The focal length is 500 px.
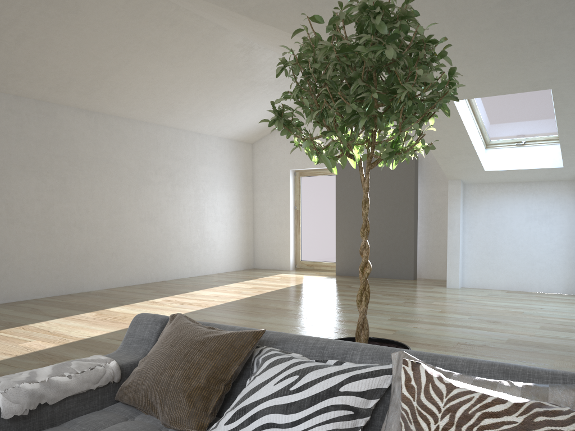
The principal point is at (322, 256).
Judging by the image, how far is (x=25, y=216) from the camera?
269 inches

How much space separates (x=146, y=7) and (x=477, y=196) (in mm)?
5306

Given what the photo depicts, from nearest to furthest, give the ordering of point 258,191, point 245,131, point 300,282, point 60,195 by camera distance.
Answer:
1. point 60,195
2. point 300,282
3. point 245,131
4. point 258,191

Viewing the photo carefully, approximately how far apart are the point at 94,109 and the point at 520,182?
21.6 ft

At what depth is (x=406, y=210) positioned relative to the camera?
8996 millimetres

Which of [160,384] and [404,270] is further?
[404,270]

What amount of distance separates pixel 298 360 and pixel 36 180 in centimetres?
675

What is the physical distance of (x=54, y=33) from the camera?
580 cm

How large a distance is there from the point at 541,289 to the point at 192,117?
6499 mm

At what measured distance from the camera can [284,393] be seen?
4.88ft

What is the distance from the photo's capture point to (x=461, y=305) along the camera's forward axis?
253 inches

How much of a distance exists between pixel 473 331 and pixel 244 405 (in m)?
3.80

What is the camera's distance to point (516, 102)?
20.6 feet

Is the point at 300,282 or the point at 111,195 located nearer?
the point at 111,195

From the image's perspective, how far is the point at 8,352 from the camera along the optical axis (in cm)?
419

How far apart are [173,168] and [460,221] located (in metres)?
5.16

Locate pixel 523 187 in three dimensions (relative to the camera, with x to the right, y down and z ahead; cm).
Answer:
(303, -104, 749)

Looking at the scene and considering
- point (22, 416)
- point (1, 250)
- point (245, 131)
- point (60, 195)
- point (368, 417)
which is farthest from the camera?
point (245, 131)

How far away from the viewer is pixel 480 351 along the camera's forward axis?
13.7ft

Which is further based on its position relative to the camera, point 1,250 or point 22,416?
point 1,250

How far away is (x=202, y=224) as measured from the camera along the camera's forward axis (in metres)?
9.77

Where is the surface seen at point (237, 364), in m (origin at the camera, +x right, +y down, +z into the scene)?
(-0.29, 0.37, 1.73)

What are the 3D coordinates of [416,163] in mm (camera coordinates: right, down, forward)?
(1689, -1680, 8921)
